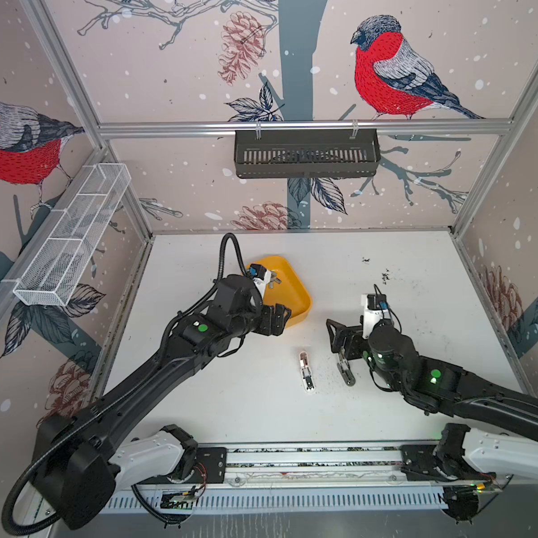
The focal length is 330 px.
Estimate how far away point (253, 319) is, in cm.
67.1
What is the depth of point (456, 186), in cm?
113.0
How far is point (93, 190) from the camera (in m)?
0.90
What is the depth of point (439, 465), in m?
0.73
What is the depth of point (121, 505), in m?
0.71
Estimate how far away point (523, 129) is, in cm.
92.9
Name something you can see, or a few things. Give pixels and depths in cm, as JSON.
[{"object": "white pink stapler body", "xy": [307, 375], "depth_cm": 86.9}, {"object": "aluminium rail front", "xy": [359, 467], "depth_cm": 75.9}, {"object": "black hanging wire basket", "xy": [355, 153], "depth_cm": 95.2}, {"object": "white wire mesh shelf", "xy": [50, 278], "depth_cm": 71.1}]
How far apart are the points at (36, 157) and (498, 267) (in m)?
1.31
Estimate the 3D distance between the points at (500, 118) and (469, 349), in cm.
66.7
